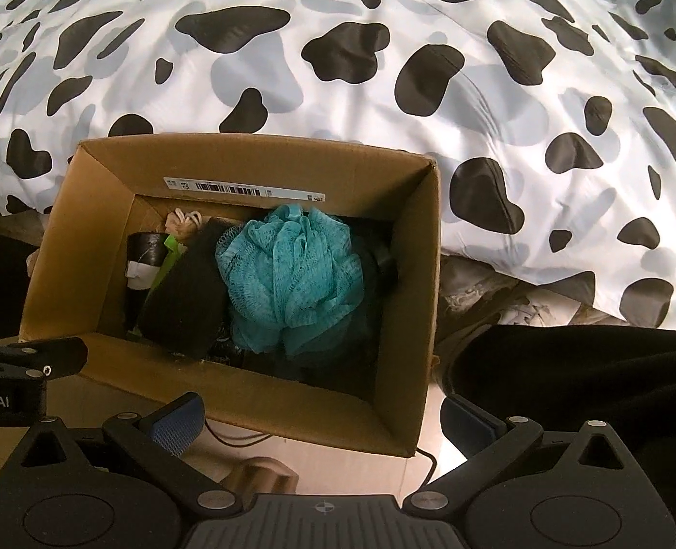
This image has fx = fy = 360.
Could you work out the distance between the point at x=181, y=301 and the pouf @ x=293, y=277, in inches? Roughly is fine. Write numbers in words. three inches
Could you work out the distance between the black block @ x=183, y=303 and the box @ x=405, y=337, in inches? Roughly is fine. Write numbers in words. six inches
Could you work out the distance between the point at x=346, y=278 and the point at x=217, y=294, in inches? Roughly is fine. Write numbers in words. three inches
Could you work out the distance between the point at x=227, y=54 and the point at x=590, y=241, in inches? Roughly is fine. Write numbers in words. fourteen inches
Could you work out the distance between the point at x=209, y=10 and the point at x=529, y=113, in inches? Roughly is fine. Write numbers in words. twelve inches
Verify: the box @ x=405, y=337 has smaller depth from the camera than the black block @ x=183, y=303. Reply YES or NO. YES
